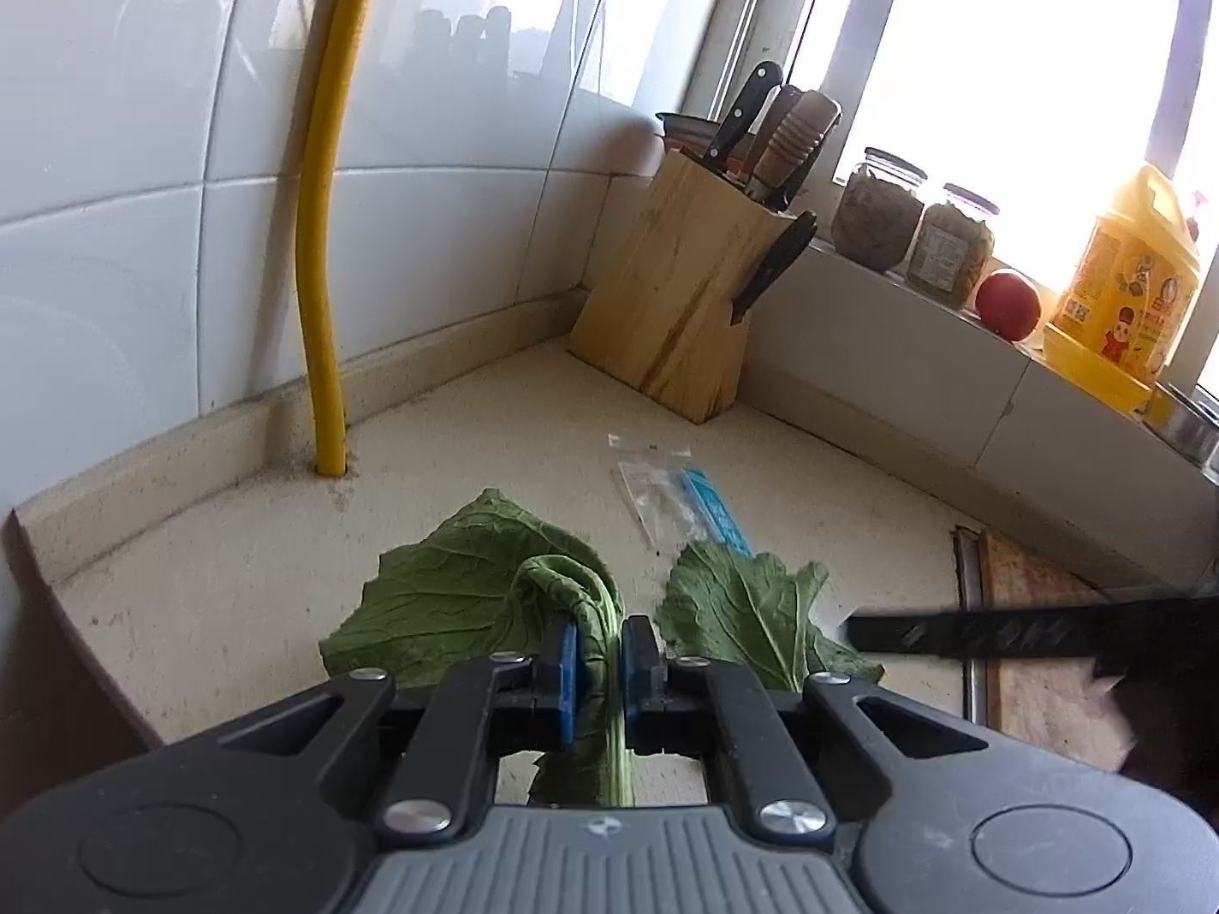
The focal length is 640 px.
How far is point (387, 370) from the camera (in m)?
0.422
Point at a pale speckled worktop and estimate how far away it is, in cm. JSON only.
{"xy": [239, 571], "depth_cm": 27.8}
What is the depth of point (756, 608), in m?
0.321
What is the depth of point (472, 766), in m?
0.067
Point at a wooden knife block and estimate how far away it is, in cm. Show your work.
Pixel: (675, 305)
Edges: (616, 245), (746, 316)
Span in the image = sqrt((746 - 616)**2 + (316 - 245)**2) = 148 px
Real span ~ 13.0 cm
Depth = focal length * real span / span in the image = 640 * 13.0 / 148 = 56.2 cm
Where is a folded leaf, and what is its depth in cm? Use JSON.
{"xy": [470, 596], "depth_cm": 17.0}
